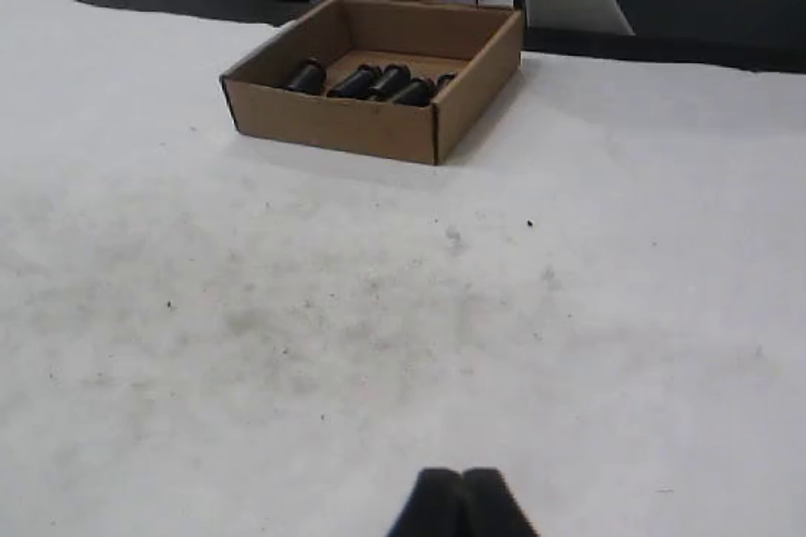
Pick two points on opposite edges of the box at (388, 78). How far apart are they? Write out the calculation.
True size: about 17.9 cm
Edges: (232, 66), (500, 88)
Apparent size = sqrt((500 - 232)^2 + (88 - 66)^2) = 269 px
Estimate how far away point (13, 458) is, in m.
0.291
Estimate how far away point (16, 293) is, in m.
0.374
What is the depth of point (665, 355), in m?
0.315
